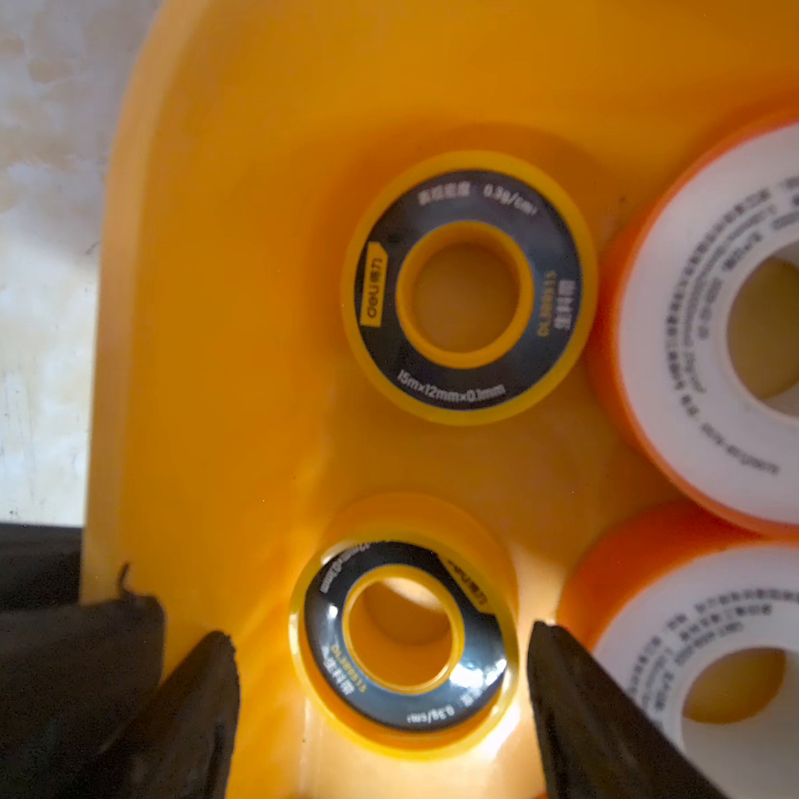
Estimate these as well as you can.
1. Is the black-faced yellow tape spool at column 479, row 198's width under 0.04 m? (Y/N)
N
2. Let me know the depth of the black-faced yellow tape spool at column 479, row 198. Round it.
10 cm
